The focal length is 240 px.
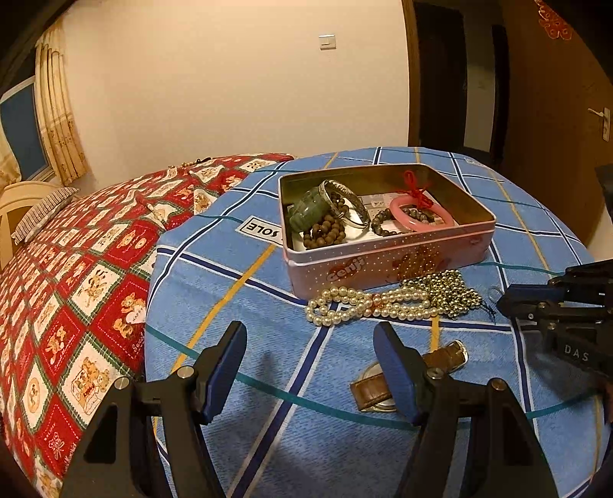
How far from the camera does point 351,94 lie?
1.037 m

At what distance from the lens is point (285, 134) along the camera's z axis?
1.276 m

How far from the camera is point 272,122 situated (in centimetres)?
123.1

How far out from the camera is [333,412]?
0.110 metres

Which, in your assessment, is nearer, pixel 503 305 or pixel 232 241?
pixel 503 305

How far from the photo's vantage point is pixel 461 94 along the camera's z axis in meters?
1.779

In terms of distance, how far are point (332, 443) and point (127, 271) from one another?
0.955 ft

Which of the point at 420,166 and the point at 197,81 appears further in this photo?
the point at 197,81

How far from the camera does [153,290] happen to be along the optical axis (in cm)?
18.5

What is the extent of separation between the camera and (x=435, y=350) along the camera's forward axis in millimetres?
124

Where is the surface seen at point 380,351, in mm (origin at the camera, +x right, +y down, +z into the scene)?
(35, 42, 105)

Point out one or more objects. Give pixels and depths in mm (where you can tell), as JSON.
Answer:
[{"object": "pink tin", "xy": [391, 264], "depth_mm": 170}, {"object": "silver bangle", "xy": [345, 203]}, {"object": "red patterned quilt", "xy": [77, 287]}, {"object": "pearl necklace", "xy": [364, 305]}, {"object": "brown-strapped watch", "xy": [383, 383]}, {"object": "red knot", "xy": [418, 197], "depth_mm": 250}]

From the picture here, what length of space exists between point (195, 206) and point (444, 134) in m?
2.998

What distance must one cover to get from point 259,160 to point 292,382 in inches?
19.58

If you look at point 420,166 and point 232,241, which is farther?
point 420,166

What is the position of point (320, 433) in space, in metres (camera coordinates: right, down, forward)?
(0.006, 0.089, 0.100)

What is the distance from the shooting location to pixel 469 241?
0.546 feet

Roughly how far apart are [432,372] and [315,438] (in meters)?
0.070
